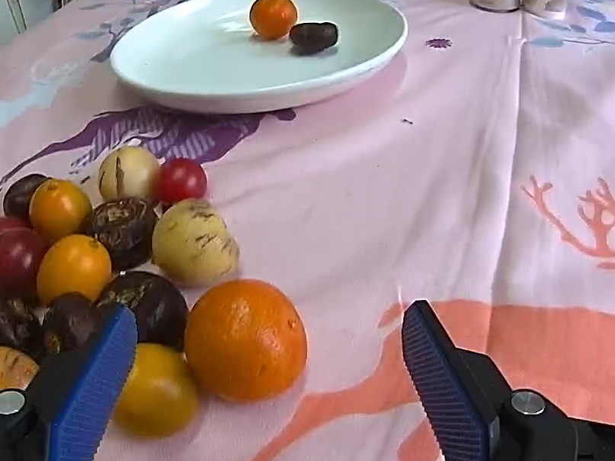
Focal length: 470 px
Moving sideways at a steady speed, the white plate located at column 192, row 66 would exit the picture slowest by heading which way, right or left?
Right.
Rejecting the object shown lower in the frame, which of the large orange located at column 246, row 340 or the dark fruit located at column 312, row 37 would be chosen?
The dark fruit.
